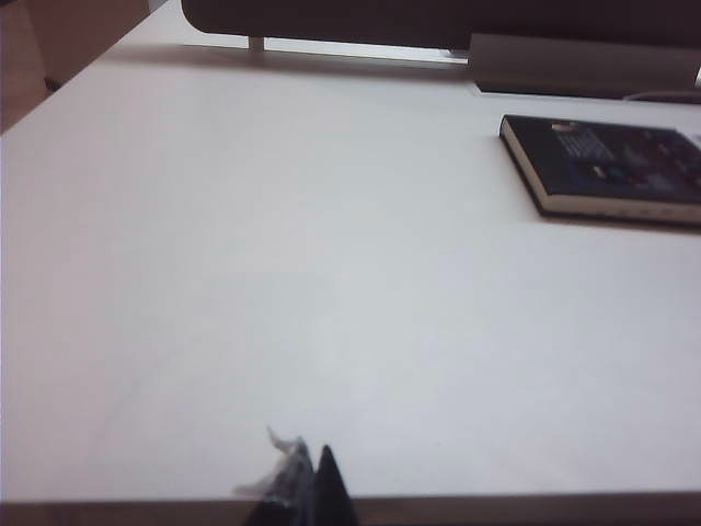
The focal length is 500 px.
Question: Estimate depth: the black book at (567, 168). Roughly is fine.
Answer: Around 18in.

